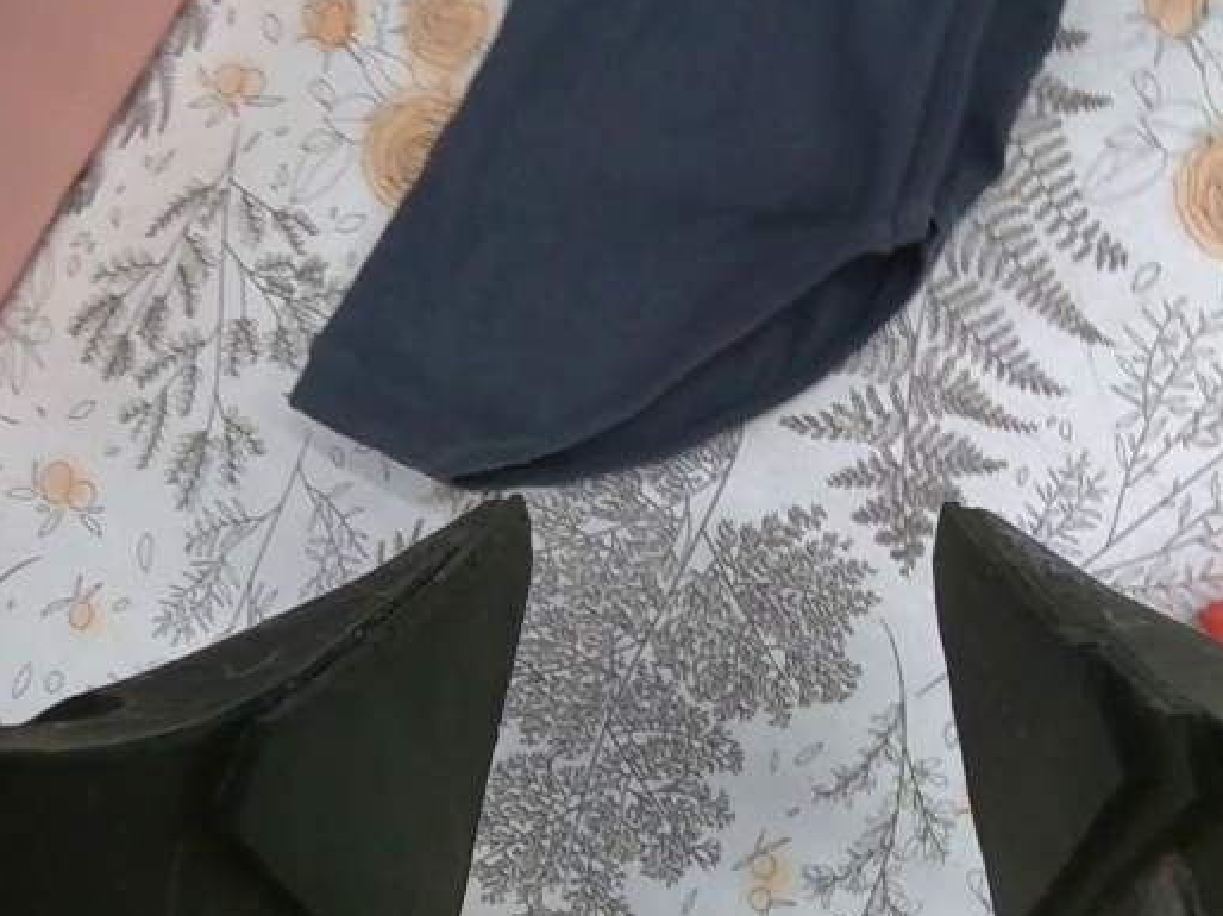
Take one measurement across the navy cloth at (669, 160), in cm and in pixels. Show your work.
Physical span: about 14.0 cm
Edge pixels: (484, 61), (912, 290)
Apparent span = sqrt((912 - 484)^2 + (290 - 61)^2) = 485 px
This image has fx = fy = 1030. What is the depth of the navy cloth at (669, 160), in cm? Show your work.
Depth = focal length * physical span / apparent span = 1030 * 14.0 / 485 = 29.7 cm
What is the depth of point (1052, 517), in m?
0.27
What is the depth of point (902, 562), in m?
0.28
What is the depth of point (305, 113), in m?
0.32
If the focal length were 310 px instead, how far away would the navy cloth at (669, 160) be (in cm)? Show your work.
Depth = focal length * physical span / apparent span = 310 * 14.0 / 485 = 8.9 cm
